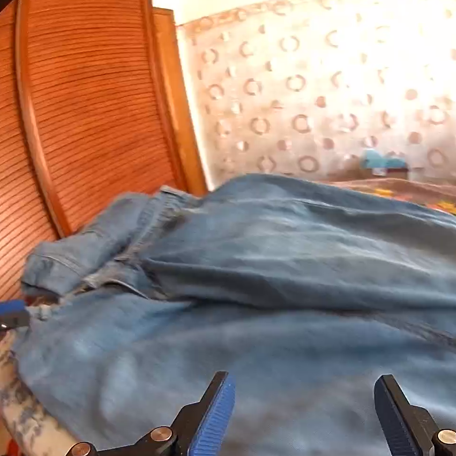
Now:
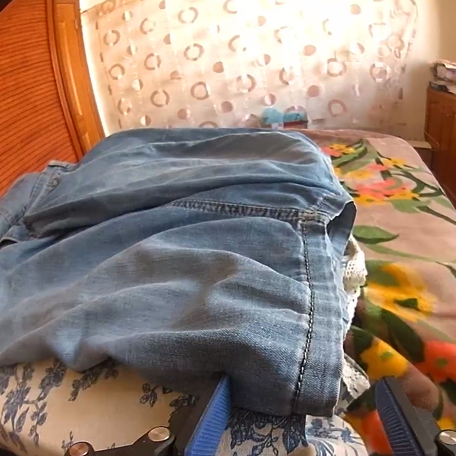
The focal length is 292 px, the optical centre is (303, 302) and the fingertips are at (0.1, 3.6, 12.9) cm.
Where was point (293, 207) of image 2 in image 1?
out of view
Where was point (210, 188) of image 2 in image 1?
[422, 308]
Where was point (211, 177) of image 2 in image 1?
[418, 291]
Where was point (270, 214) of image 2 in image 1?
out of view
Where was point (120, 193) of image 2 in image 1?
[302, 282]
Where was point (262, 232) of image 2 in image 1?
out of view
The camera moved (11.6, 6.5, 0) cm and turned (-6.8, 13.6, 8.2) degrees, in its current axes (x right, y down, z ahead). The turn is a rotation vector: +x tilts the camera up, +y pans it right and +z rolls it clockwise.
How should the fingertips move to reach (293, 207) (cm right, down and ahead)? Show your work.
In image 1: out of view, so can't triangulate
Estimated depth: about 21.4 cm
Right of the camera: about -0.8 cm
Down from the camera: about -7.3 cm
Offset = (right, down, depth) - fingertips = (-0.8, -7.3, 21.4) - (0.1, 3.6, 12.9) = (-0.9, -10.9, 8.5) cm
Is that point where the fingertips would close? no
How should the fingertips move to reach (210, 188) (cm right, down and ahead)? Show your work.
In image 1: (422, 308)
Lens distortion: too large to triangulate
Estimated depth: about 22.7 cm
Right of the camera: about -8.0 cm
Down from the camera: about -9.7 cm
Offset = (right, down, depth) - fingertips = (-8.0, -9.7, 22.7) - (0.1, 3.6, 12.9) = (-8.1, -13.3, 9.8) cm
Is that point where the fingertips would close? no
